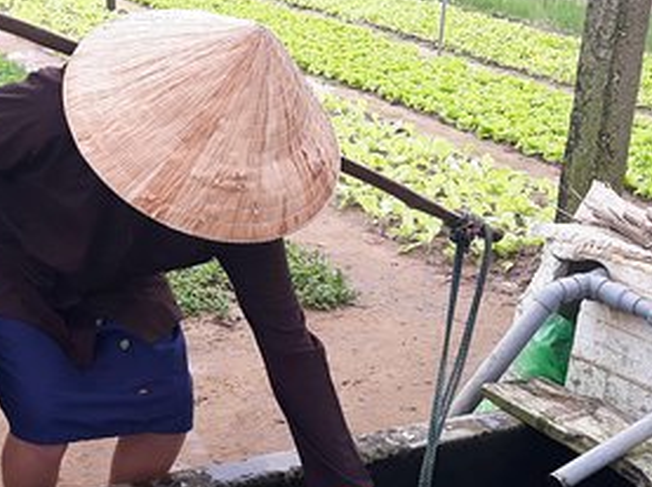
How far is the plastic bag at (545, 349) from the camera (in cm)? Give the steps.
Endpoints: (559, 314), (546, 383)
Physical size ≈ 22.4 cm
Apparent size = √((559 - 546)² + (383 - 314)²) = 70 px
Focal length ≈ 1200 px
Depth = focal length × physical size / apparent size = 1200 × 22.4 / 70 = 384.0 cm
